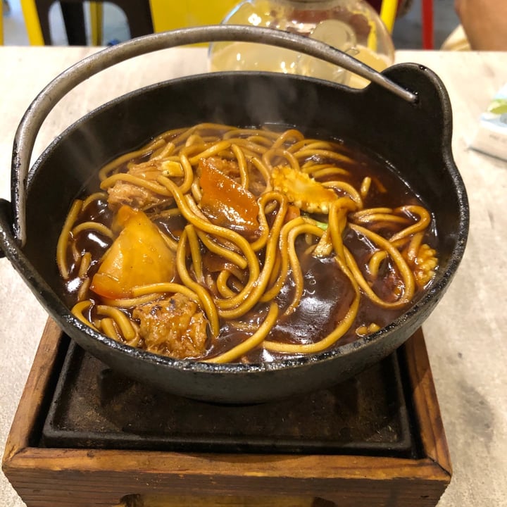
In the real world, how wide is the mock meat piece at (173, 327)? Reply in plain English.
roughly 3.2 cm
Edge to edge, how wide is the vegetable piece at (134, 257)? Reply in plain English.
About 3.8 cm.
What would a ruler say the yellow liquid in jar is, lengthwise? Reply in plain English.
11.0 cm or so.
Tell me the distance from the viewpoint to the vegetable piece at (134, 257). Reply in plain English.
33.9 cm or so.
